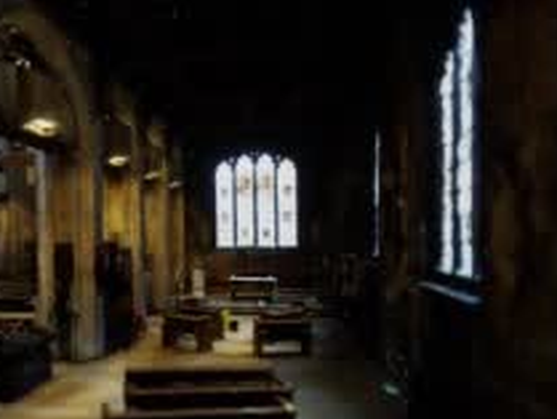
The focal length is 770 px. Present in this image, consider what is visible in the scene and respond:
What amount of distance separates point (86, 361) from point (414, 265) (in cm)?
583

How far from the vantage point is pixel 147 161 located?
57.9 ft

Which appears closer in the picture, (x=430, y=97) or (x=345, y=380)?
(x=430, y=97)

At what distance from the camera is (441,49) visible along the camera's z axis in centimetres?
795

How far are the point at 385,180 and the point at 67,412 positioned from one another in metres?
6.15

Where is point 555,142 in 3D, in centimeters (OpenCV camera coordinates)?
(143, -35, 458)

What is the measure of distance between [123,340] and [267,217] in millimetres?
15004

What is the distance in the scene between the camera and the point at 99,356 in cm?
1255

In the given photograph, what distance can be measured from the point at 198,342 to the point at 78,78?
4944 millimetres

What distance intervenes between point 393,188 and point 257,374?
528 centimetres

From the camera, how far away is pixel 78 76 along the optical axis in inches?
458

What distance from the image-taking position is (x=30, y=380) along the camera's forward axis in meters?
9.69

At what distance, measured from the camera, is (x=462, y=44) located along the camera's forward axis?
725cm

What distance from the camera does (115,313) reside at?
43.5 feet

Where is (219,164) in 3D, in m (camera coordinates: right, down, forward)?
(-2.27, -1.64, 28.34)

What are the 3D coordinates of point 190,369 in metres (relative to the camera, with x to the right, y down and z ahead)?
(-0.81, 1.45, 6.85)

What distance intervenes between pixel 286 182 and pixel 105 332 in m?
16.2

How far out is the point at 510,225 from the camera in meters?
5.35

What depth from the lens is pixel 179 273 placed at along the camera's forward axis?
2345 cm
